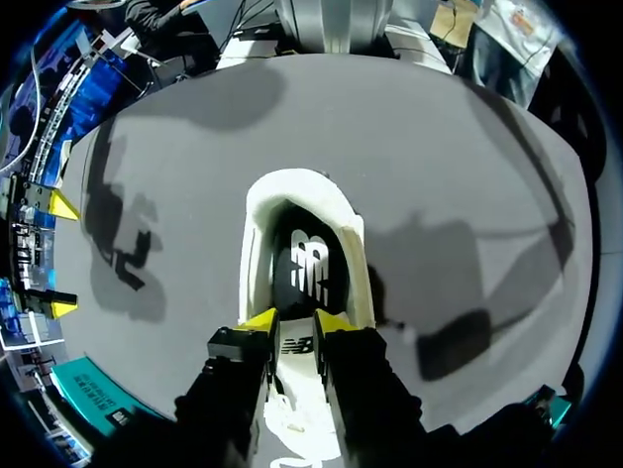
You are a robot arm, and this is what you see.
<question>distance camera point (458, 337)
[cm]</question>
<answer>approx. 17.9 cm</answer>
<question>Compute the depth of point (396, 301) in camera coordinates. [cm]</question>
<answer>approx. 19.1 cm</answer>
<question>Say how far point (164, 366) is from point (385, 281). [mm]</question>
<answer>approx. 318 mm</answer>
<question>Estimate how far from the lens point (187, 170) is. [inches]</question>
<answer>approx. 8.8 in</answer>
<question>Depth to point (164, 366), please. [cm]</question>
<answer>approx. 20.1 cm</answer>
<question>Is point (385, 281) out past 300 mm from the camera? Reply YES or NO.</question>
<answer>NO</answer>
